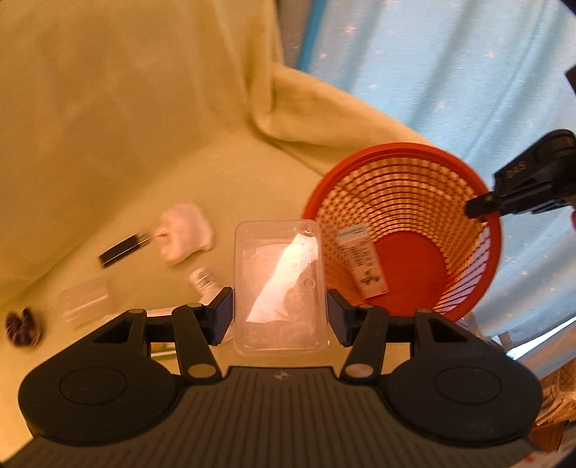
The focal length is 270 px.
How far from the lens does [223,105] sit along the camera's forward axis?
17.66 inches

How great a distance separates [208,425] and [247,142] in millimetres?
542

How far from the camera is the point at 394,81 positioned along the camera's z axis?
463 mm

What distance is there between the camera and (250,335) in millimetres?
131

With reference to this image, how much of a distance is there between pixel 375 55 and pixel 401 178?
0.327 meters

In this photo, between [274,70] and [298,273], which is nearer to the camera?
[298,273]

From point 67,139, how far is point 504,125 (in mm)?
751

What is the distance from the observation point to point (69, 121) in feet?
0.710

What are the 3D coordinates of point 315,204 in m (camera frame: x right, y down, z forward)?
(0.036, -0.027, 0.285)

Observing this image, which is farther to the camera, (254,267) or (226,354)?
(226,354)

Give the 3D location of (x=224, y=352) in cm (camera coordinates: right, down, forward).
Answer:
(-6.7, 14.5, 29.3)

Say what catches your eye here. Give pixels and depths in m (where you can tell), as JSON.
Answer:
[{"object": "small white bottle", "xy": [203, 283], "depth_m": 0.312}, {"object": "flat black stick", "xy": [122, 250], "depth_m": 0.329}, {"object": "crumpled white tissue", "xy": [185, 232], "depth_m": 0.333}, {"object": "clear plastic container", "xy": [279, 284]}]

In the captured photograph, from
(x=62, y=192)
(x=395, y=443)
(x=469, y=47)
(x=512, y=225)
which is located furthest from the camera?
(x=512, y=225)

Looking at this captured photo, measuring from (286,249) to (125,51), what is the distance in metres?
0.299

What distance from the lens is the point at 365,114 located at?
1.393 ft

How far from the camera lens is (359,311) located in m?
0.100

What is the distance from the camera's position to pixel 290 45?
491 mm

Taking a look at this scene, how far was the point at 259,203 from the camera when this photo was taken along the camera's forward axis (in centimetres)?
44.9
